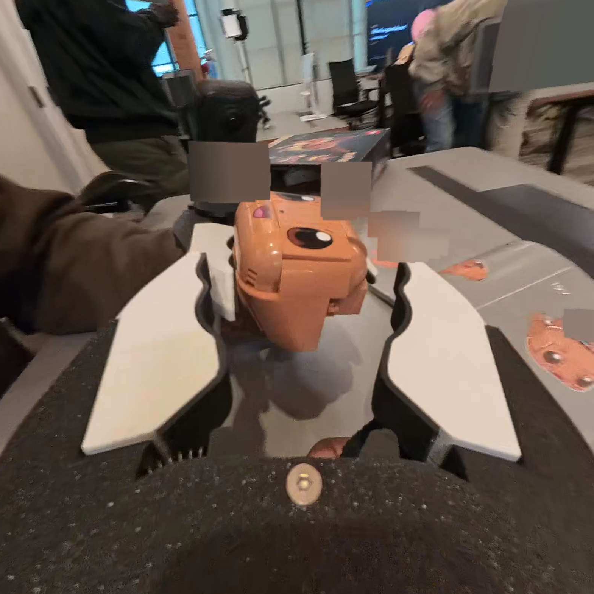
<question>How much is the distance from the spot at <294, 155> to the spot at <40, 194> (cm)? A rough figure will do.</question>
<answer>38 centimeters.</answer>
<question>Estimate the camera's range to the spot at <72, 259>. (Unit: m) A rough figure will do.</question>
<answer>0.33 meters.</answer>
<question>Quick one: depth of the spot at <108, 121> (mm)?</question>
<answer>871 millimeters.</answer>
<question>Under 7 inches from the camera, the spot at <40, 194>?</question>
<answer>No.</answer>
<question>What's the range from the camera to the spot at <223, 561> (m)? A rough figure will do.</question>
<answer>0.05 meters.</answer>
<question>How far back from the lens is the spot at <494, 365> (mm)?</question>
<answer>77 millimeters.</answer>
